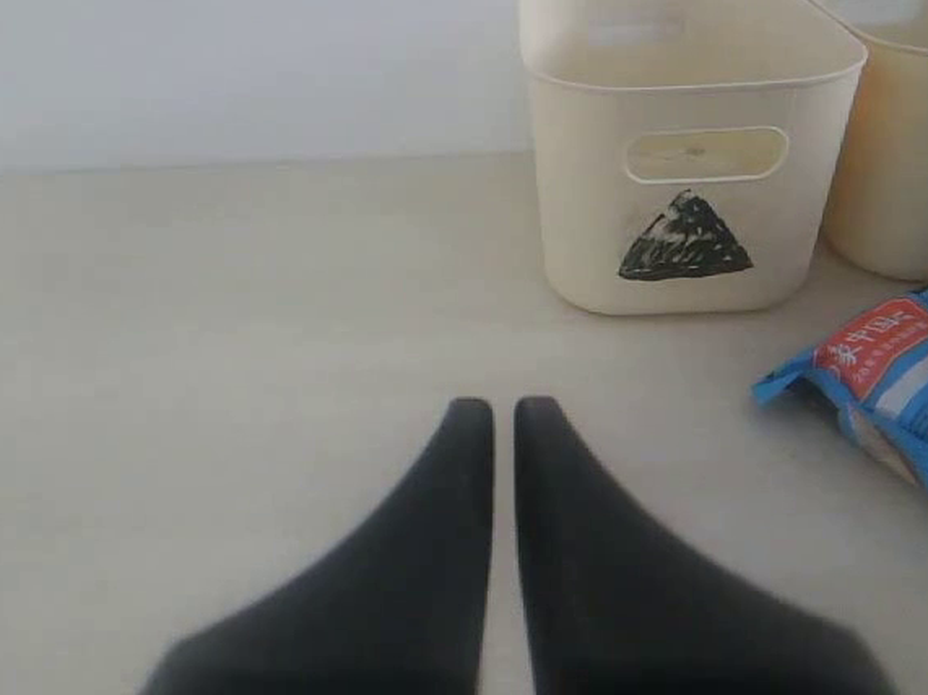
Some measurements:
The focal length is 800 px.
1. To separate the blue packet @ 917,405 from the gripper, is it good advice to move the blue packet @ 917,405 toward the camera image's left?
No.
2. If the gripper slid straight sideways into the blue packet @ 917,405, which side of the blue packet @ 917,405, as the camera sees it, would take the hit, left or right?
Left.
